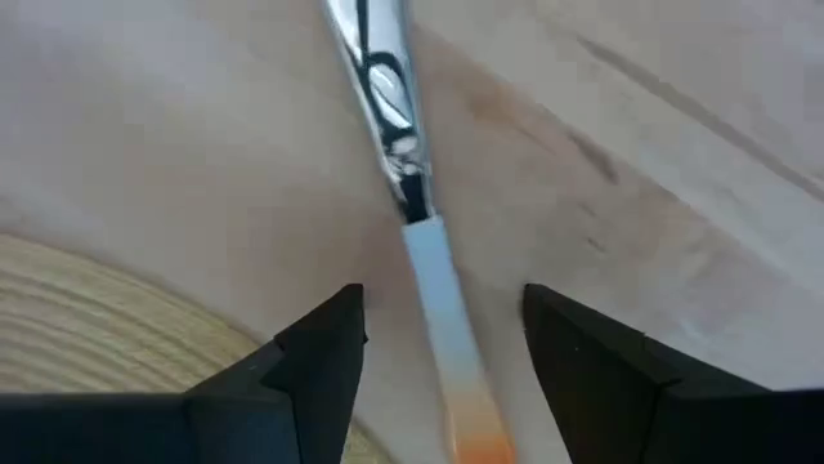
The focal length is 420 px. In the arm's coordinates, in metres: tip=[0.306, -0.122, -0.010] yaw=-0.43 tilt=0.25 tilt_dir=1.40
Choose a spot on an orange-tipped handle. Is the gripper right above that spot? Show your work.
Orange-tipped handle: pixel (431, 297)
Where the gripper would land: (450, 305)
Error right in the image ≈ -0.005 m
Error up in the image ≈ 0.002 m
Image right, in the arm's axes = (cos(yaw), sin(yaw)) = (cos(-0.43), sin(-0.43)) = (0.909, -0.417)
Image up, in the arm's axes = (-sin(yaw), cos(yaw)) = (0.417, 0.909)
Move = error right * image right + error up * image up = -0.005 * (0.909, -0.417) + 0.002 * (0.417, 0.909) = (-0.004, 0.004) m
Goal = tip + move = (0.306, -0.122) + (-0.004, 0.004) = (0.302, -0.118) m
Length of the move = sqrt((-0.004)^2 + 0.004^2) = 0.006 m
Lined up (within 0.02 m)? 0.006 < 0.02, so yes
